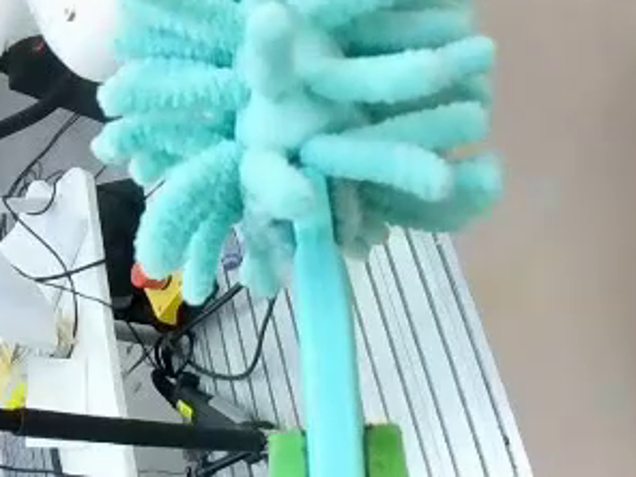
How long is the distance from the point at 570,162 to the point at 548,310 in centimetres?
10.8

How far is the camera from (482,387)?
0.689m

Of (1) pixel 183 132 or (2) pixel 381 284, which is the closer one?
(1) pixel 183 132

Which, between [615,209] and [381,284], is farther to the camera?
[381,284]

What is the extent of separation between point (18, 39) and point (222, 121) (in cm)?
61.0

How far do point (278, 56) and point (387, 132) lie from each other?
0.023m

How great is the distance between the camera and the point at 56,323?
1.010 meters

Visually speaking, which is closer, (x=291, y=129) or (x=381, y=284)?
(x=291, y=129)

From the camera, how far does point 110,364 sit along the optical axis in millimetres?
940

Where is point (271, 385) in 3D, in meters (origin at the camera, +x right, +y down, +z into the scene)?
(-0.051, 0.169, 0.884)

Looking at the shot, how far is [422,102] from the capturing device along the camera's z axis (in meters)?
0.140

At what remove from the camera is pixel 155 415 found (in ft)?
3.146

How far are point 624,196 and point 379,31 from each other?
0.428 meters

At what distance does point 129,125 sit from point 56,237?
3.218 ft

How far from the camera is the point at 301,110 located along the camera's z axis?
13.4 cm

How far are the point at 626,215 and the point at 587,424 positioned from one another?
144mm

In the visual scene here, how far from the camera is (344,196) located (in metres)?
0.143

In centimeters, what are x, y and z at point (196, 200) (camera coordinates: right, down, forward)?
(-2.3, -0.7, 14.6)

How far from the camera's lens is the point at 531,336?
0.546 metres

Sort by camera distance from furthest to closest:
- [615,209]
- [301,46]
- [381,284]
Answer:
[381,284] > [615,209] > [301,46]

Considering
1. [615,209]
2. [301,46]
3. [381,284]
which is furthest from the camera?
[381,284]

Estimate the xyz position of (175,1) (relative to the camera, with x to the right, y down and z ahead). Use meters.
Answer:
(-0.026, -0.044, 0.139)

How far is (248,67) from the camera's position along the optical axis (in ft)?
0.434
